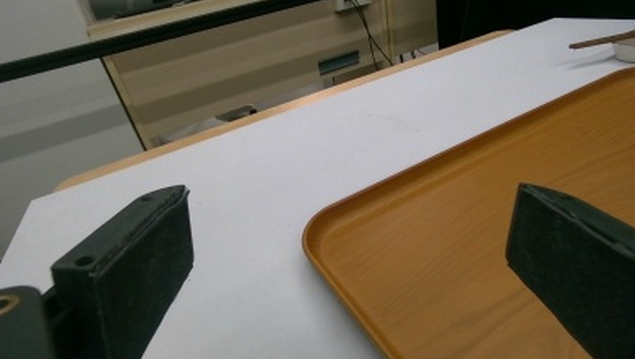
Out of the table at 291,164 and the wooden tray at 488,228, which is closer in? the wooden tray
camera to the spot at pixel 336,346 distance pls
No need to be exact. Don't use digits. sixteen centimetres
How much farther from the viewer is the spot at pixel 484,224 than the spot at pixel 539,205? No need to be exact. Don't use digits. thirteen centimetres
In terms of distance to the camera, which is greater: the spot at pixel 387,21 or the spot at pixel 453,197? the spot at pixel 387,21
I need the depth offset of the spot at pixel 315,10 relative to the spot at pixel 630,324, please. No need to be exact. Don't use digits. one hundred thirty-four centimetres
